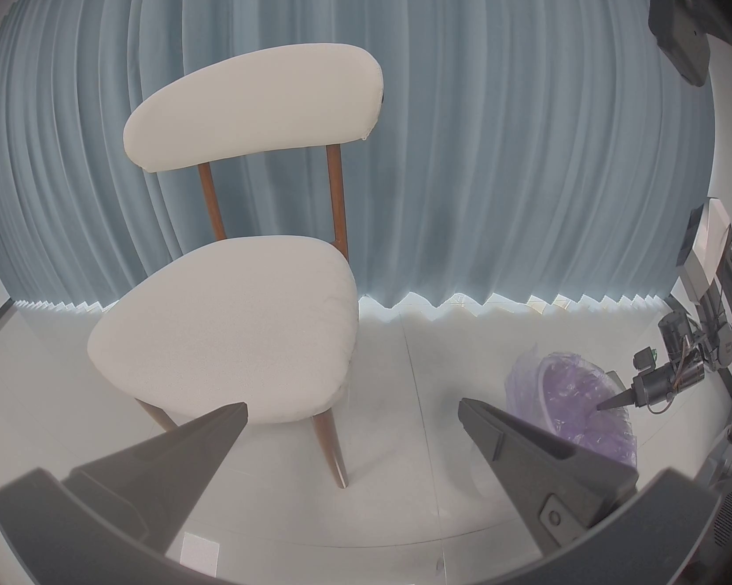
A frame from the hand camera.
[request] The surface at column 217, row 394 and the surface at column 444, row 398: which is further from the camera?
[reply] The surface at column 444, row 398
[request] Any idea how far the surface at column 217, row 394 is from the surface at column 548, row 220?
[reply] 40.7 inches
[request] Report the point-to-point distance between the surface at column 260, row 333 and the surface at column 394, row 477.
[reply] 19.0 inches
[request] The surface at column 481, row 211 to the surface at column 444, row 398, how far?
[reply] 25.0 inches
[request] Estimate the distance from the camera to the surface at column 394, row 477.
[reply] 17.5 inches
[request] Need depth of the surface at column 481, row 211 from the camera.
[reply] 29.3 inches
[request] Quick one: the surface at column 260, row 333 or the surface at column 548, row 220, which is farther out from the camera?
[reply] The surface at column 548, row 220
